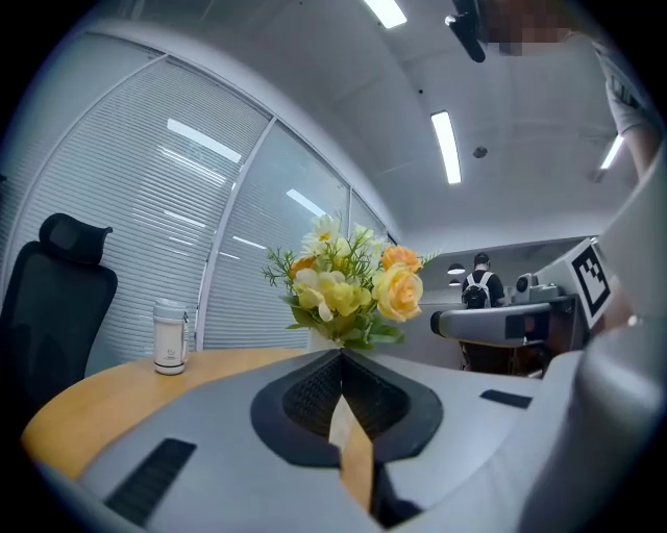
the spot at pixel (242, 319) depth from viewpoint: 0.72m
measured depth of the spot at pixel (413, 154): 2.26m
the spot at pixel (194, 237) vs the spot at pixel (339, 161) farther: the spot at pixel (339, 161)
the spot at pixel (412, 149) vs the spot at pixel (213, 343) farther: the spot at pixel (412, 149)
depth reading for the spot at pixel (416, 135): 1.92m
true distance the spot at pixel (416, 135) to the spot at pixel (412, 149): 0.27m
